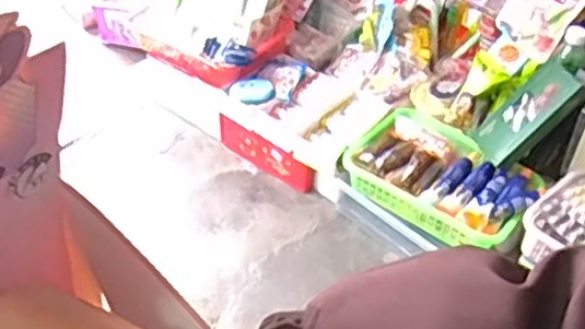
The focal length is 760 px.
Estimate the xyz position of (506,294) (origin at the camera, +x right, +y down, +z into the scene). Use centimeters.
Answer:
(8.2, 5.0, 29.4)

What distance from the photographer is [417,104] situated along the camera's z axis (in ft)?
4.24

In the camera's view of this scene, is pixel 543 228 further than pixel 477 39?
No

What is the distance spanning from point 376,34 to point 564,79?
39.5cm

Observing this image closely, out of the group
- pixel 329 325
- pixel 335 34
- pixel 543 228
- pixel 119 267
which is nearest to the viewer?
pixel 329 325

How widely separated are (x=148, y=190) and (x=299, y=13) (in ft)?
1.47

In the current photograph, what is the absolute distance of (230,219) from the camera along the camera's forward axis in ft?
4.16

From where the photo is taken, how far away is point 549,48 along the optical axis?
121.2 centimetres

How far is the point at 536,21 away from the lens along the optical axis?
120.9 cm

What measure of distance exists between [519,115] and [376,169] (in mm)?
234

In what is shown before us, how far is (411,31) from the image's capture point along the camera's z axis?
55.61 inches

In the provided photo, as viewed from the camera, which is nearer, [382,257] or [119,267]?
[119,267]

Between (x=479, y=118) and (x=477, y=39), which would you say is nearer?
(x=479, y=118)

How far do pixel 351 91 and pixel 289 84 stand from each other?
11.0cm

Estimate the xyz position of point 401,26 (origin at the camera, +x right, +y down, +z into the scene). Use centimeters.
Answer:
(20.5, -25.8, 141.7)

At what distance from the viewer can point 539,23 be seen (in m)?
1.21

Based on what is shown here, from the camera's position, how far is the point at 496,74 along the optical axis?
3.921 ft

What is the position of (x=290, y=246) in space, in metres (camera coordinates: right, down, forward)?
(-0.003, 0.131, 1.224)

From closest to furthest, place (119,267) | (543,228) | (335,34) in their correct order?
(119,267) → (543,228) → (335,34)

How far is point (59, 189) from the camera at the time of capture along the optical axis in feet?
1.31

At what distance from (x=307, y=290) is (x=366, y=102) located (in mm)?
338

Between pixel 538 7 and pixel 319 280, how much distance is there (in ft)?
1.80

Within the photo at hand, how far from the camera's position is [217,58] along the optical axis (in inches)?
49.96
